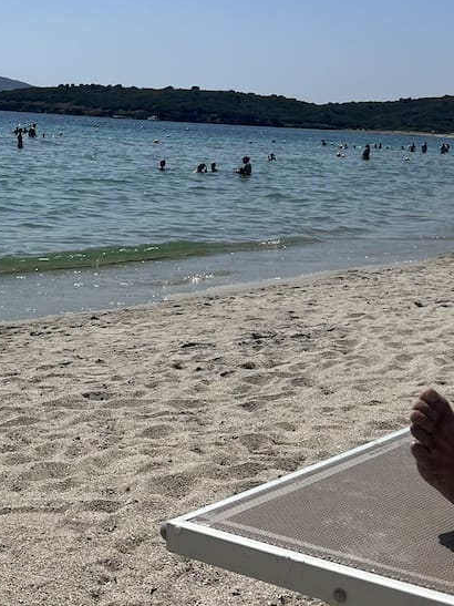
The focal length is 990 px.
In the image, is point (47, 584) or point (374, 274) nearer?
point (47, 584)

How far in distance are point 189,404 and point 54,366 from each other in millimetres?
1281

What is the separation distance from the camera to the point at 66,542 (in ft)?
10.8

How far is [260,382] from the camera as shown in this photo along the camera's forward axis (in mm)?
5637

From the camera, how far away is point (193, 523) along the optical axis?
7.00 feet

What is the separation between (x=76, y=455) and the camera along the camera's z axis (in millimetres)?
4183

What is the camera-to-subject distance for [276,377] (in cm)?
577

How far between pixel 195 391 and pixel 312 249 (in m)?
9.77

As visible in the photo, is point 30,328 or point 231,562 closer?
point 231,562

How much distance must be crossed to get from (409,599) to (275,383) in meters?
3.77

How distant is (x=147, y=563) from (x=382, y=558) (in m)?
1.34

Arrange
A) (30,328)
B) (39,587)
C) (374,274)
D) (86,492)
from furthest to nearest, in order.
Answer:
(374,274)
(30,328)
(86,492)
(39,587)

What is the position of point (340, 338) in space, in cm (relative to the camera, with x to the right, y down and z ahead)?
(78, 25, 701)

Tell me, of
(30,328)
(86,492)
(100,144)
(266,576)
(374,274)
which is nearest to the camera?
(266,576)

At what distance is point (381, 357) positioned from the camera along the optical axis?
6345mm

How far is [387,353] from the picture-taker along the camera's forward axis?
645cm

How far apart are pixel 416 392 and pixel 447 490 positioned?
311 cm

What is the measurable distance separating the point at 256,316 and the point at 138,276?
355 centimetres

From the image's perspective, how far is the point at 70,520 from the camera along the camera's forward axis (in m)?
3.49

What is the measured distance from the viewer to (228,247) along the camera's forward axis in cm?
1434

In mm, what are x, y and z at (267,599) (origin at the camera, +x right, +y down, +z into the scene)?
(125, 913, 3011)

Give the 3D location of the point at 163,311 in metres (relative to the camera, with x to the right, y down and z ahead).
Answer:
(-0.56, 0.08, 8.72)
